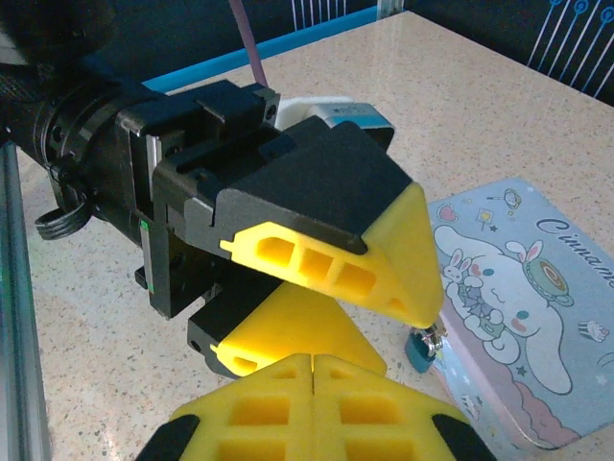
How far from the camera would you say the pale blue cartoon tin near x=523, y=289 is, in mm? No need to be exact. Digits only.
247

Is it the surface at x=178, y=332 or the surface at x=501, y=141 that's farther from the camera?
surface at x=501, y=141

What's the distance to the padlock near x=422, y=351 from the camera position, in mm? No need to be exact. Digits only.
274

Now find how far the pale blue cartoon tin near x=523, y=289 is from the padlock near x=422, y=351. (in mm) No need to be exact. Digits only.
81

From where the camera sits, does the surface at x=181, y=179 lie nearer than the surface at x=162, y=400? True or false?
True

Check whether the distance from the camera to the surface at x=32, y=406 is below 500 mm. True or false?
True

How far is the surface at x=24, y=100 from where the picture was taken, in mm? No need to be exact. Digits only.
146

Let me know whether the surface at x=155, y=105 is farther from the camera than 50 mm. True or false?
True

